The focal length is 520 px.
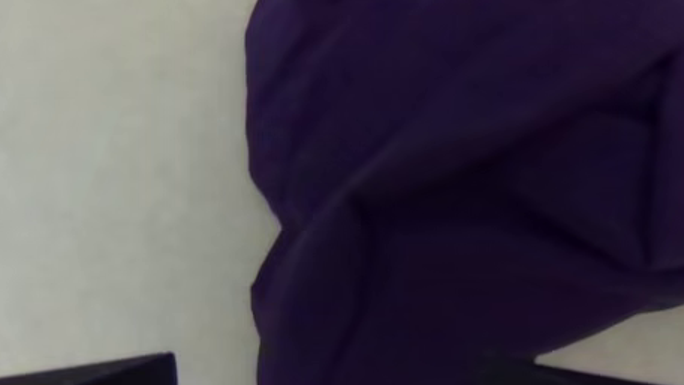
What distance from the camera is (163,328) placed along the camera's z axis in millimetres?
222

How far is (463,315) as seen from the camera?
20.9cm

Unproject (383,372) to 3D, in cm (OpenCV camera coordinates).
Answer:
(1.8, 7.6, 20.9)

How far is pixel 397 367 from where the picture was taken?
20.9cm

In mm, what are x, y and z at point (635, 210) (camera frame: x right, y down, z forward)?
(122, 5, 190)

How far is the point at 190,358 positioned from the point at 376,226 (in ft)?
0.341

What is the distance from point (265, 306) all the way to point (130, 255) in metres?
0.070

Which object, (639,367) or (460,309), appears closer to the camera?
(460,309)

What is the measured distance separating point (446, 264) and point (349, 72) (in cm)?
9.3

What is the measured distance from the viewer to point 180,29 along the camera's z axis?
25.1 cm

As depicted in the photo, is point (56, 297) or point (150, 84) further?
point (150, 84)

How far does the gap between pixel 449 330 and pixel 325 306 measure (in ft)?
0.176

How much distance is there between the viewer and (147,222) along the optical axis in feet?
0.759

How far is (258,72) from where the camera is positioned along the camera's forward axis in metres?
0.227

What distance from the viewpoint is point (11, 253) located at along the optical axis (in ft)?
0.733

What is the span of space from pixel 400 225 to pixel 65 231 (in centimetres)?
16.1

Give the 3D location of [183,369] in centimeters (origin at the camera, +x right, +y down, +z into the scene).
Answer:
(-7.3, 8.0, 22.0)

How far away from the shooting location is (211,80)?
24.7cm

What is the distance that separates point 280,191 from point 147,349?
0.097 metres

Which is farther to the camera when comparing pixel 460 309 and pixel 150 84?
pixel 150 84

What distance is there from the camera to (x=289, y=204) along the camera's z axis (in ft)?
0.729
